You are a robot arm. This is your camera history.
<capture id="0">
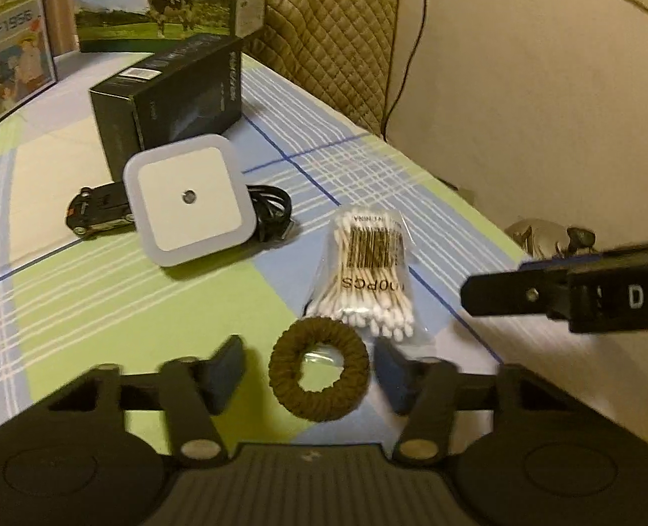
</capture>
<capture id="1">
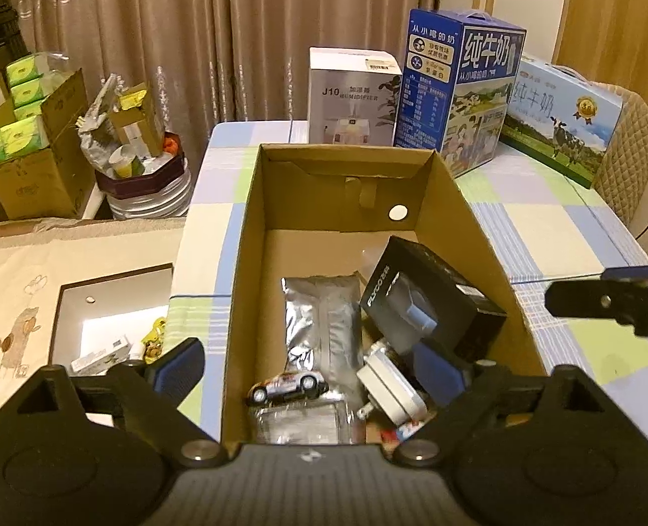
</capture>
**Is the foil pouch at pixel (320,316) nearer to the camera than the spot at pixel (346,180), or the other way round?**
foil pouch at pixel (320,316)

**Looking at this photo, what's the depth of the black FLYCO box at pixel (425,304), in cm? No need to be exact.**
29

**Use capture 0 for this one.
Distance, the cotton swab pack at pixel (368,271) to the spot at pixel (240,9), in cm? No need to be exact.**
39

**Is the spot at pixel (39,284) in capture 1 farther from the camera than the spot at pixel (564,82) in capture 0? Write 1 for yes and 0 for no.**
1

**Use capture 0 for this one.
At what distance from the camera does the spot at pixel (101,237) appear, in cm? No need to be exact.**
21

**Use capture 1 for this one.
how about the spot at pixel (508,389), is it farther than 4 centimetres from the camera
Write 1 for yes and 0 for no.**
1

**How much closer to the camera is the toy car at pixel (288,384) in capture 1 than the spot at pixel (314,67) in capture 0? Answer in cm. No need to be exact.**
42

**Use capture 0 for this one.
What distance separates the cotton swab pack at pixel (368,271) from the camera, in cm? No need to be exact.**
19

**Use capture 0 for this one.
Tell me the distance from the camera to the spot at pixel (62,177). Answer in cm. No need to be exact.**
24

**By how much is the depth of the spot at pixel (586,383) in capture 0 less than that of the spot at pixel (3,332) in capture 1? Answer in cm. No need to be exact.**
44

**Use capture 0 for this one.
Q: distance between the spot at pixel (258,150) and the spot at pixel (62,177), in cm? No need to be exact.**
17

